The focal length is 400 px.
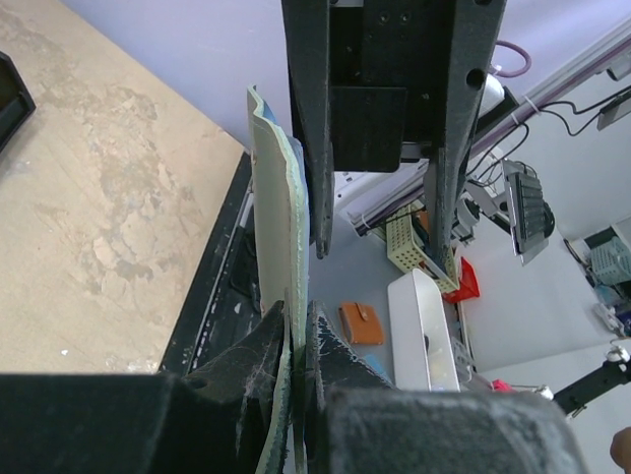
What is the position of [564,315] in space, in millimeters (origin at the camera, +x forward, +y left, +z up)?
(2490, -1606, -508)

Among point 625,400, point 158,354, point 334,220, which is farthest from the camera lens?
point 625,400

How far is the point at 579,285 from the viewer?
253.1cm

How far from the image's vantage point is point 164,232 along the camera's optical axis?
22.41 inches

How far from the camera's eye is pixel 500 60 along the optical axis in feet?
2.354

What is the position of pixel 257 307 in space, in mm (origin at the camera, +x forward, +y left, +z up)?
(607, 89, -108)

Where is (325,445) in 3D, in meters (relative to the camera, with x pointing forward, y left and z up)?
(0.030, -0.001, -0.016)

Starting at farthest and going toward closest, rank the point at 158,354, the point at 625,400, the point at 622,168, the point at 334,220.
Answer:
1. the point at 622,168
2. the point at 625,400
3. the point at 334,220
4. the point at 158,354

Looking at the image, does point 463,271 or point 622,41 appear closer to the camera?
point 622,41

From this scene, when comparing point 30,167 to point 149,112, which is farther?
point 149,112

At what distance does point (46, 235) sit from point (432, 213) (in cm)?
44.9

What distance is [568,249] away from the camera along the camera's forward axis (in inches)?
107.15

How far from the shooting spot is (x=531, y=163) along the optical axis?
249.2 cm

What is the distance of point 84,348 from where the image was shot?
41.6 cm

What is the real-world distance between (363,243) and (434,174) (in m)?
0.777

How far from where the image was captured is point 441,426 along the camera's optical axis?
0.100 ft

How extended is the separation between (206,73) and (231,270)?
0.406 m

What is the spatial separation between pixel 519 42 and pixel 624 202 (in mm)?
2587

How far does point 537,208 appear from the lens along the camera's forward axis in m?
0.851

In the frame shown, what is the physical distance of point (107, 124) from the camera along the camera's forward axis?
0.596m

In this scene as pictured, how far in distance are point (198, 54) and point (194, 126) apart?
0.137 metres

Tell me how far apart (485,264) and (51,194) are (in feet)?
10.675

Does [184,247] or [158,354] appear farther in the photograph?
[184,247]
